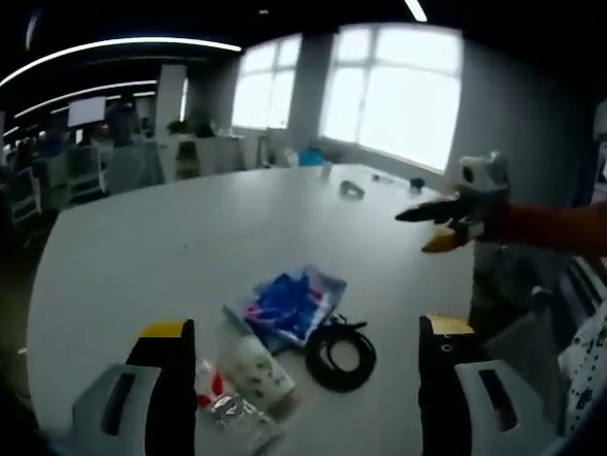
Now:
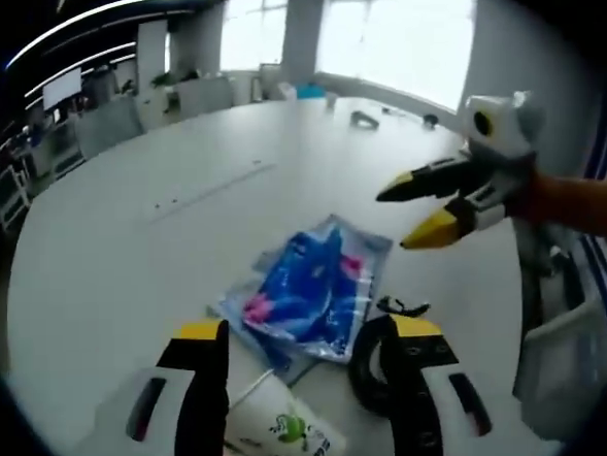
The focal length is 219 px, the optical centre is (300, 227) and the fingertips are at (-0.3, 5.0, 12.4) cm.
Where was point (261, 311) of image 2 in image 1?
[255, 312]
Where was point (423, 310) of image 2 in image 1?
[362, 325]
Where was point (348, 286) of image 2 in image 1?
[311, 306]
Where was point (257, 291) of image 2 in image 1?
[253, 302]
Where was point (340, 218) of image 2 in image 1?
[314, 266]
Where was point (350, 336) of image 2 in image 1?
[308, 333]
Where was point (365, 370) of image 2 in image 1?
[318, 356]
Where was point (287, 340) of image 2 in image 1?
[269, 325]
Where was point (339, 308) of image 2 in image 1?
[303, 317]
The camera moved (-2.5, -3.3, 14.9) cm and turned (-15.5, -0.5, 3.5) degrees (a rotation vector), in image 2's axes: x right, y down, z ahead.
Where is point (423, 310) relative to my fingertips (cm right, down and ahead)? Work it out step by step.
Same point in image 1: (362, 325)
Lens distortion: too large to triangulate
Depth by eye ≈ 20.7 cm
Right of the camera ≈ 13.8 cm
Down from the camera ≈ 9.2 cm
Offset = (right, down, depth) − fingertips = (13.8, 9.2, 20.7) − (-0.3, 5.0, 12.4) = (14.1, 4.2, 8.3) cm
If I closed now, would that point be between the fingertips? no
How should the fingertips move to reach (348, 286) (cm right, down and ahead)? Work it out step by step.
Same point in image 1: (311, 306)
Lens distortion: small
Corrected for the turn = (311, 306) rotated by (15.5, 0.5, -3.5) degrees = (315, 243)
Shift in y = 243 − 286 = -43 px
Pixels from centre = 243 − 227 = 16 px
Depth = (focal length × move down − pixels from centre × move ahead) ÷ shift = (219 × (-3.3) − 16 × 14.9) ÷ (-43) = (-722.7 − 238.4) ÷ (-43) = -961.1 ÷ (-43) = 22.4 cm
Right of the camera ≈ 5.1 cm
Down from the camera ≈ 6.2 cm
Offset = (right, down, depth) − fingertips = (5.1, 6.2, 22.4) − (-0.3, 5.0, 12.4) = (5.4, 1.2, 10.0) cm
If I closed now, would that point be between the fingertips? no
